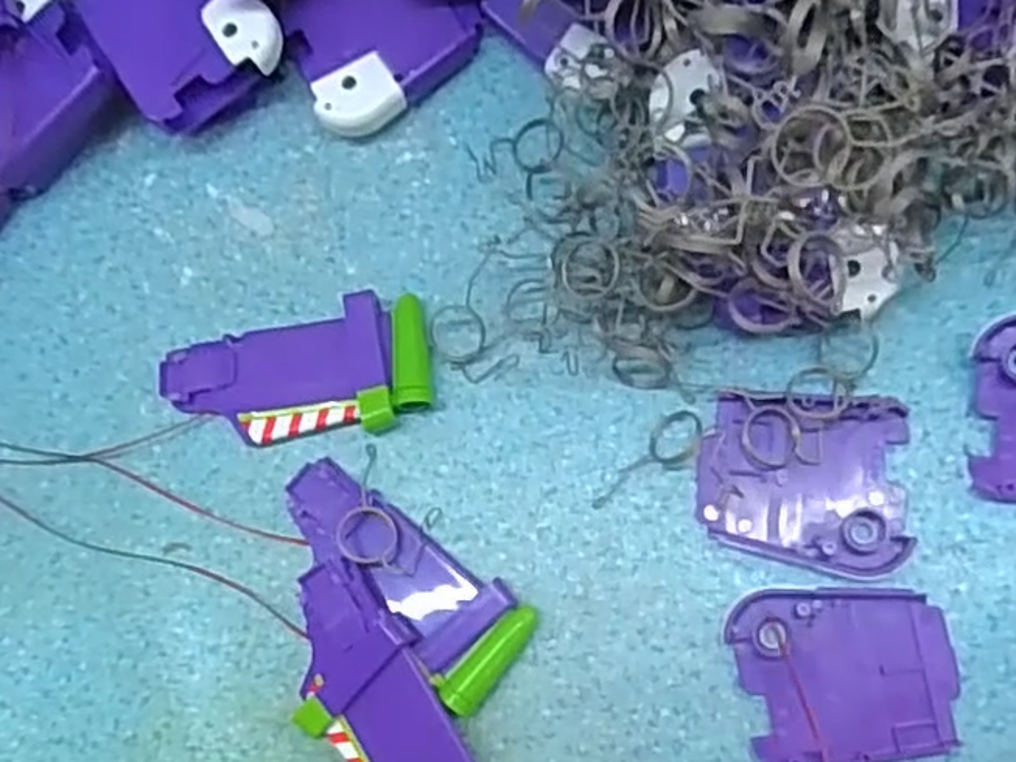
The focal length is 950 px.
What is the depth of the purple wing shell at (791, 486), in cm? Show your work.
Opposite edges: (695, 495), (904, 495)
Actual size ≈ 6.3 cm
Size in pixels = 904 - 695 = 209 px
Depth = focal length * actual size / size in pixels = 950 * 6.3 / 209 = 28.6 cm
